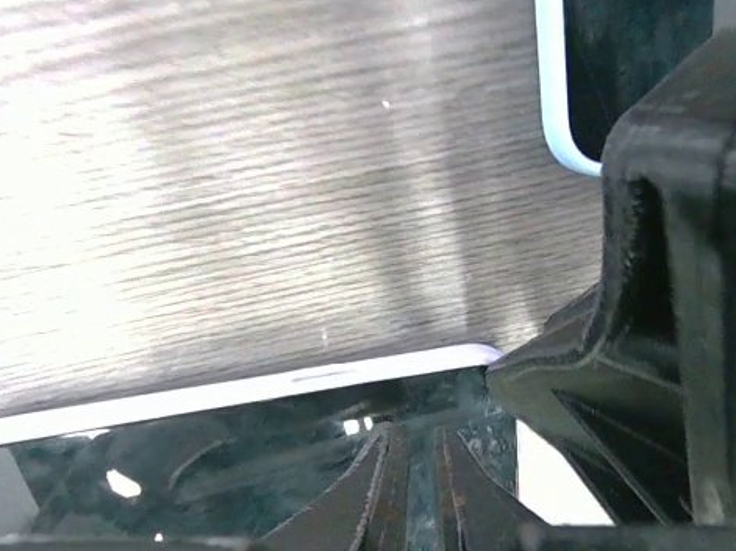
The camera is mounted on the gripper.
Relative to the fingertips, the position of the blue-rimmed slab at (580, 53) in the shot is higher.
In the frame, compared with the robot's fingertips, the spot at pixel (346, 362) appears higher.
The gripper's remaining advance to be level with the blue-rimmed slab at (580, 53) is 2.6 in.
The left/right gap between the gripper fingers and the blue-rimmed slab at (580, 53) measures 1.5 in right.
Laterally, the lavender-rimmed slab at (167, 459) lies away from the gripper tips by 2.7 in left.
